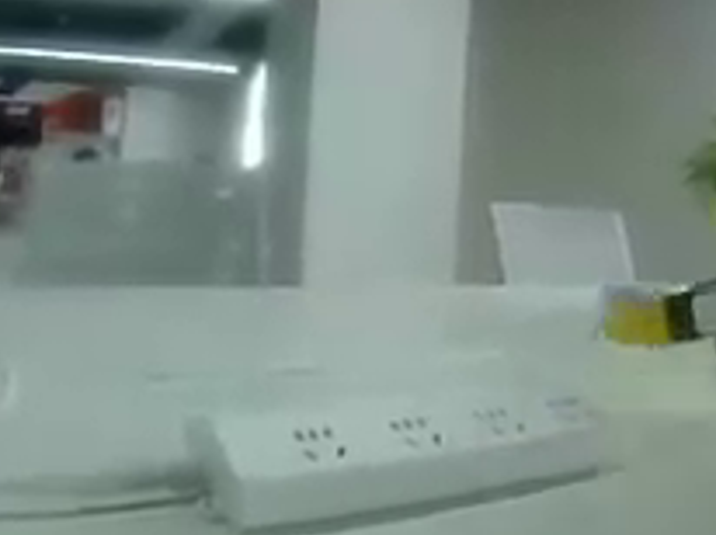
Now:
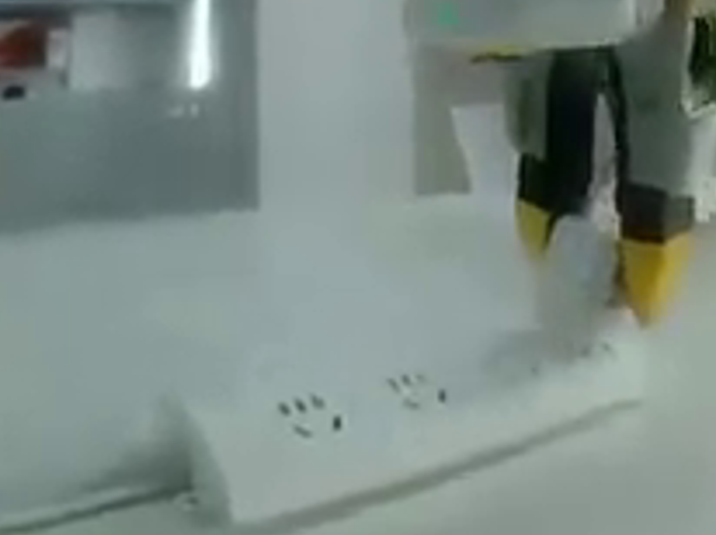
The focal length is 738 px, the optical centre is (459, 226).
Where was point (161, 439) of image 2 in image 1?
[187, 459]
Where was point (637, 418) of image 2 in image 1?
[617, 474]
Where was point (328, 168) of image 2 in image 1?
[370, 256]
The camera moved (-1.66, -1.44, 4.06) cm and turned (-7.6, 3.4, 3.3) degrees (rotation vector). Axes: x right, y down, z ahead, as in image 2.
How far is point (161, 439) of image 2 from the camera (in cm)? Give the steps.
Same point in image 1: (187, 459)
Lens distortion: too large to triangulate
Depth ≈ 27.8 cm
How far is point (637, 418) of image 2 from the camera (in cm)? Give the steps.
Same point in image 1: (617, 474)
Lens distortion: too large to triangulate
Depth ≈ 30.3 cm
